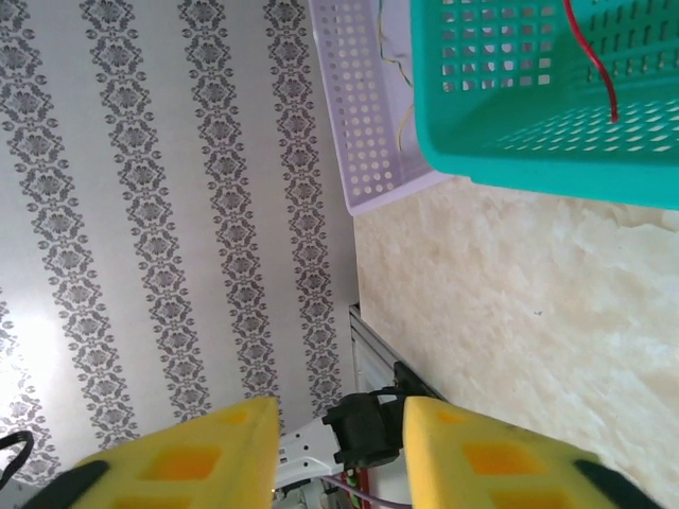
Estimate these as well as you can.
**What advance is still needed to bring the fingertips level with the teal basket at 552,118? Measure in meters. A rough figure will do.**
0.21 m.

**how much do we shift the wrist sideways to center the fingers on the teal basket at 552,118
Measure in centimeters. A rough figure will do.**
Right 14 cm.

